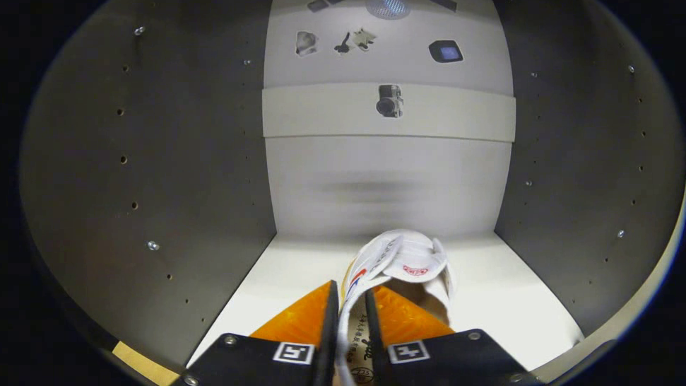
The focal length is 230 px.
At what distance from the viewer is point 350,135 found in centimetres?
27.4

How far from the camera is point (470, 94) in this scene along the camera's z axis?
0.238 m

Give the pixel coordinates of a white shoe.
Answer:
(406, 263)

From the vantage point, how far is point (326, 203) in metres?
0.308

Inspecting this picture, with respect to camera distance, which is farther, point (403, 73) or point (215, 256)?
point (403, 73)

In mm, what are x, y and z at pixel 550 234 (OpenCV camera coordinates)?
(223, 54, 172)

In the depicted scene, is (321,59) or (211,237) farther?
(321,59)

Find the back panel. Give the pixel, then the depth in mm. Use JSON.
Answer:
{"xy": [389, 111], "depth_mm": 259}

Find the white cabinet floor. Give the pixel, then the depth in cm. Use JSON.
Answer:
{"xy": [517, 305], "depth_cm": 15.2}

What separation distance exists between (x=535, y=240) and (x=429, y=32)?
0.328m

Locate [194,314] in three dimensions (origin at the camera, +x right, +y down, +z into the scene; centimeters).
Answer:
(-12.3, 11.5, 13.4)

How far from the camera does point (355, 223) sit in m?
0.315

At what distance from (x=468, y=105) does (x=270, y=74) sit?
25.9 centimetres

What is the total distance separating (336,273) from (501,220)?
25.0 cm

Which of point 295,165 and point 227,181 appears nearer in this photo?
point 227,181

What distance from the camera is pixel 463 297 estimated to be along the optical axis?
184mm

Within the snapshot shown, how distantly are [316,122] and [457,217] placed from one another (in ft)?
0.793

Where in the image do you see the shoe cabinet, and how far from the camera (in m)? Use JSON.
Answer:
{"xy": [177, 157], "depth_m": 0.136}

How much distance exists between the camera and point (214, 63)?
0.154 metres

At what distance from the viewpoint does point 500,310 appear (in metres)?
0.153

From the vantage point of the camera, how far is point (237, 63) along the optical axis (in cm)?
19.1
